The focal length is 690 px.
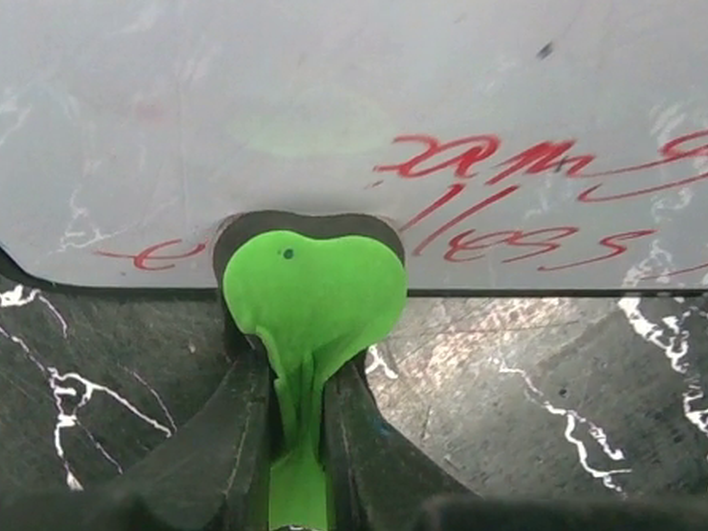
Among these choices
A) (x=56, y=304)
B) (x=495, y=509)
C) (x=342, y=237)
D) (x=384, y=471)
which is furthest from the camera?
(x=56, y=304)

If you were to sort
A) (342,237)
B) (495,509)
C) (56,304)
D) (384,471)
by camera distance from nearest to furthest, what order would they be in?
(495,509)
(384,471)
(342,237)
(56,304)

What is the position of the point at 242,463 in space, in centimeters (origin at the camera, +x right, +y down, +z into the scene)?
(-1.4, 2.5, 8.6)

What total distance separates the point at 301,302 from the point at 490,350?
9.9 centimetres

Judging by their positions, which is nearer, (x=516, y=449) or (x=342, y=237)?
(x=342, y=237)

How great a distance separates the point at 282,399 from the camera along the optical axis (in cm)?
12.7

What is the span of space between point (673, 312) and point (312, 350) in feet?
0.451

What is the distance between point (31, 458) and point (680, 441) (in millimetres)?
195

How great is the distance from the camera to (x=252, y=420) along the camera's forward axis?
0.332 ft

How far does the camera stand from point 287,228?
0.415ft

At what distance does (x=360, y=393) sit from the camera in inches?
4.57

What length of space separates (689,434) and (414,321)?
9.4 cm

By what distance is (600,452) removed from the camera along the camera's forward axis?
213mm

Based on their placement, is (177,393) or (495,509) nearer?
(495,509)

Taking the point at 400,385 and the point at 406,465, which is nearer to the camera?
the point at 406,465

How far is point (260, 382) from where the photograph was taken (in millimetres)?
120

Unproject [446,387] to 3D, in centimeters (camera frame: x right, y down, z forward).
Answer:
(2.7, 3.6, 20.6)

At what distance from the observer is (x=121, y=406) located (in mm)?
193

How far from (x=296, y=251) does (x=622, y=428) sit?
0.460 ft

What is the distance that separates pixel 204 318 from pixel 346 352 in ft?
0.264

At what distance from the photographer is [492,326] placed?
0.208 m

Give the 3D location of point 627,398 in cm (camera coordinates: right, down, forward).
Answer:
(8.3, 4.1, 21.4)

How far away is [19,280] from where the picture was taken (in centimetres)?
18.9
